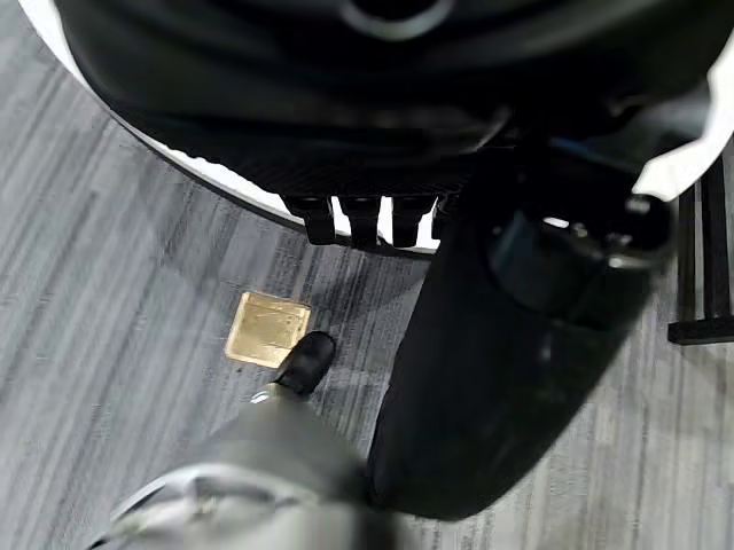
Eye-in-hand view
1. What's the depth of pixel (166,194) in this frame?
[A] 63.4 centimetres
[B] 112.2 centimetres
A
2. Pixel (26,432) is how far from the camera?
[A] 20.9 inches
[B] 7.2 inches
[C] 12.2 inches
A
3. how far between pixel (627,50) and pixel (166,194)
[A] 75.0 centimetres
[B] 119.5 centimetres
A
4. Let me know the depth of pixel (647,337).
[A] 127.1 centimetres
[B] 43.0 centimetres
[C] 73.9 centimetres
C
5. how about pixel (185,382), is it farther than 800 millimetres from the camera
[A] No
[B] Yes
A
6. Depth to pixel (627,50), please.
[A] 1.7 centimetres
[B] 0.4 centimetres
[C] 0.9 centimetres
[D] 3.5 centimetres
D
